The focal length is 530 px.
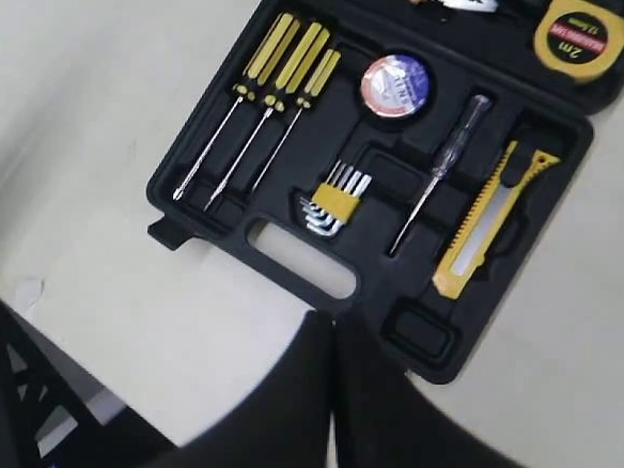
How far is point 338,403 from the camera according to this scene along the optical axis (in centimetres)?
10.0

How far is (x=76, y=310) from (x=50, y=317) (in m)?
0.02

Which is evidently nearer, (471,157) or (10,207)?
(471,157)

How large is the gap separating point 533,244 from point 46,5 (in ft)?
1.60

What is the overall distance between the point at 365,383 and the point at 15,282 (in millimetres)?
466

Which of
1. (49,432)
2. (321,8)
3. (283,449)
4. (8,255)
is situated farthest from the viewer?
(49,432)

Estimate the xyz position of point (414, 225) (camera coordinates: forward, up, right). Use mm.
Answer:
(386, 6, 75)

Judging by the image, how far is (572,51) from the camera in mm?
374

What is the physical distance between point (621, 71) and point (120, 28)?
0.42 m

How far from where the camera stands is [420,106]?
39.2 cm

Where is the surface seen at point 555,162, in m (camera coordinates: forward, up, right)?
(0.378, 0.051, 0.175)

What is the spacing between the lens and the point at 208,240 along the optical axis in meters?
0.41

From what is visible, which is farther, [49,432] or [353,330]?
[49,432]

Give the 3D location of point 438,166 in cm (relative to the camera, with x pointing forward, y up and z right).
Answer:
(39.1, 5.1, 9.4)

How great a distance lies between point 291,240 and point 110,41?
0.838 feet

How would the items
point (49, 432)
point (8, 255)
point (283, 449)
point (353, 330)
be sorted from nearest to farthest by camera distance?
1. point (283, 449)
2. point (353, 330)
3. point (8, 255)
4. point (49, 432)

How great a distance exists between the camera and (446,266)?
0.38 m

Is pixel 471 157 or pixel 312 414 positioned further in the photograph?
pixel 471 157

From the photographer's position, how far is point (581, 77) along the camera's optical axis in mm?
372

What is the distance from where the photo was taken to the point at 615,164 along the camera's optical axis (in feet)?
1.27

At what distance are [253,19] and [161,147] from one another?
0.13 m

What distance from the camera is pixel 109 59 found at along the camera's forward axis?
481 millimetres

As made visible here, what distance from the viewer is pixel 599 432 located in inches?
14.44
